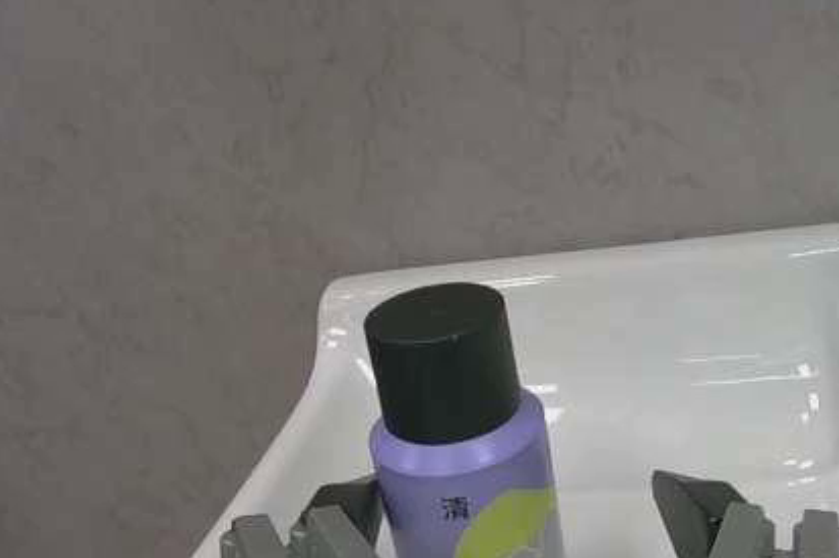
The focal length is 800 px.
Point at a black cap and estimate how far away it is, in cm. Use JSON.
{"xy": [435, 337], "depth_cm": 17.2}
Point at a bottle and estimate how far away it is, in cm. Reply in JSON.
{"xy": [460, 435], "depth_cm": 17.7}
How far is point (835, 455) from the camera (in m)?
0.30
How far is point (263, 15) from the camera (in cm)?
32.9
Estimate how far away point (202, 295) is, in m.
0.39
